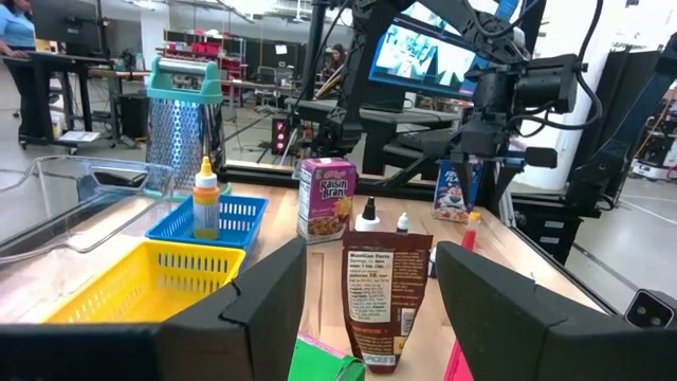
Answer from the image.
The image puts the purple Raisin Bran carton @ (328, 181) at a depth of fifty-four centimetres.
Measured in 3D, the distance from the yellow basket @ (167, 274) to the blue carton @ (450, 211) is fifty-seven centimetres.
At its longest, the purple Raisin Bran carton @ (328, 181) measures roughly fourteen centimetres.
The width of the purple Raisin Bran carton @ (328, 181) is nine centimetres.
